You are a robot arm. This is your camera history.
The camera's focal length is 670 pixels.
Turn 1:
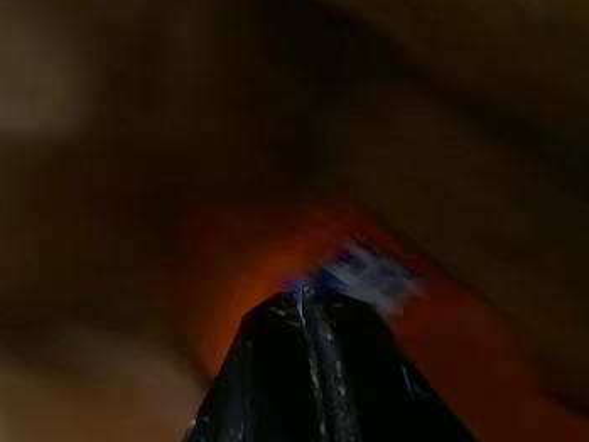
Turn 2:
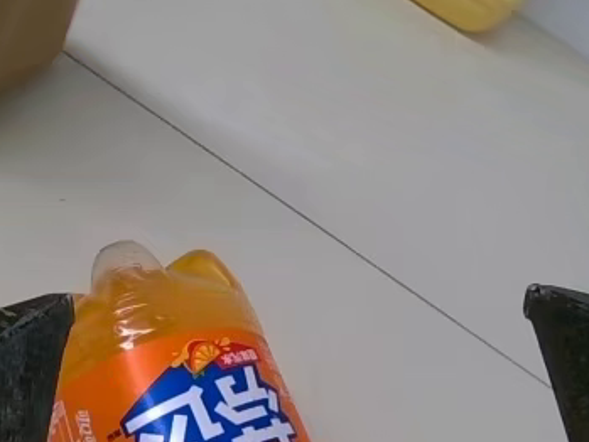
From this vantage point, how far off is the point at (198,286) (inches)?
7.0 inches.

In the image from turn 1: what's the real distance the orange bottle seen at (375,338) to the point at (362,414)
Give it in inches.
0.5 inches.

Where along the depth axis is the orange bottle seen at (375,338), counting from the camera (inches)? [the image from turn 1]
3.0 inches.

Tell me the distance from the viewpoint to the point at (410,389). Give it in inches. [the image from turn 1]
2.7 inches.

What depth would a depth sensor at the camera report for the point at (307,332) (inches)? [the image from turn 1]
3.1 inches.

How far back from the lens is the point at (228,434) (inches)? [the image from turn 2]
5.6 inches.

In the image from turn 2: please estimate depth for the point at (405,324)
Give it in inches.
10.6 inches.

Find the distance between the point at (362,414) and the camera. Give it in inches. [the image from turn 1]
2.6 inches.

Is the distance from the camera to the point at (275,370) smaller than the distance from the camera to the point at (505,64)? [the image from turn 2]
Yep.

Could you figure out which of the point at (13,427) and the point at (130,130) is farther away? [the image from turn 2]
The point at (130,130).

